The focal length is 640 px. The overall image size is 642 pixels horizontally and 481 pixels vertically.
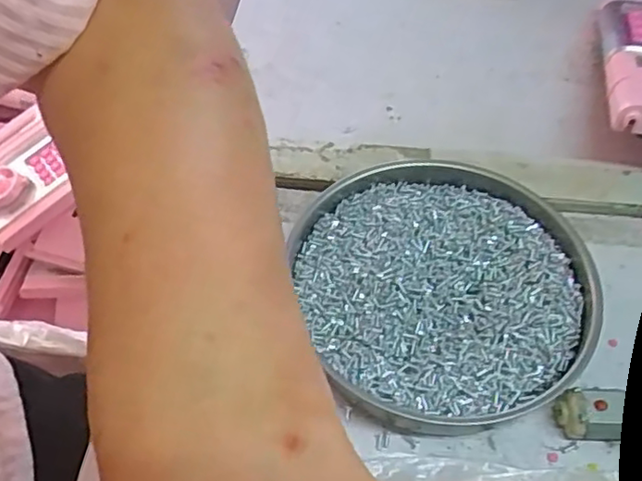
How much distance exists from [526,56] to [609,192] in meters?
0.118

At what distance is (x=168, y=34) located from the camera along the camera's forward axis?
0.721ft

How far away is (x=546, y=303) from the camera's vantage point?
0.281m

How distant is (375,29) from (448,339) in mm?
236

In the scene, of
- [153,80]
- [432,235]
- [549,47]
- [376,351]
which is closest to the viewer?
[153,80]

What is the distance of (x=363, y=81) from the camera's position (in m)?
0.388

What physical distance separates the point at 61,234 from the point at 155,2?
1.740ft

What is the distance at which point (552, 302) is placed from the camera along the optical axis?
0.281 m

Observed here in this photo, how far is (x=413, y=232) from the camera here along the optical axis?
0.995 ft

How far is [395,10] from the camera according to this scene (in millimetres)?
438

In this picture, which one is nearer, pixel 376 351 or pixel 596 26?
pixel 376 351

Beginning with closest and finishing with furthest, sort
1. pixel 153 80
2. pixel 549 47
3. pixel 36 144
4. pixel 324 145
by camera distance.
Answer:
pixel 153 80
pixel 324 145
pixel 549 47
pixel 36 144

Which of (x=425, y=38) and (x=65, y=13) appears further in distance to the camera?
(x=425, y=38)

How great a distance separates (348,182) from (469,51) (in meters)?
0.159

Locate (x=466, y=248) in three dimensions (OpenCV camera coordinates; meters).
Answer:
(0.070, 0.004, 0.304)

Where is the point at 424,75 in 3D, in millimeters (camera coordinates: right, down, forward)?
(64, -102, 392)

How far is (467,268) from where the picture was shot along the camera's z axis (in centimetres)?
30.0

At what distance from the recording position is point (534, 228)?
30.8 cm

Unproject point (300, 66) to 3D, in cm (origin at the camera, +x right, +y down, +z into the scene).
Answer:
(-1.3, -10.8, 39.3)

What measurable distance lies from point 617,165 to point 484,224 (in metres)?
0.093

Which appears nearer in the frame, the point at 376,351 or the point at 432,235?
the point at 376,351

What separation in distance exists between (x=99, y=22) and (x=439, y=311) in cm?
18.3

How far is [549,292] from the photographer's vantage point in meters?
0.284
